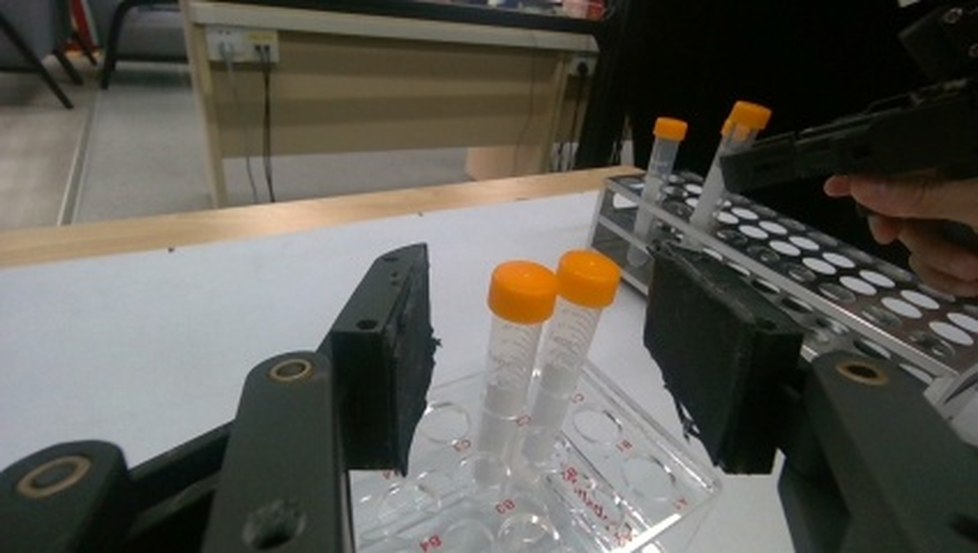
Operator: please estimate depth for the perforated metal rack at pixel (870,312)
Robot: 26.1cm
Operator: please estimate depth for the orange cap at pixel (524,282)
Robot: 15.0cm
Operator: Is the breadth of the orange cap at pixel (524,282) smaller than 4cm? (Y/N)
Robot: Y
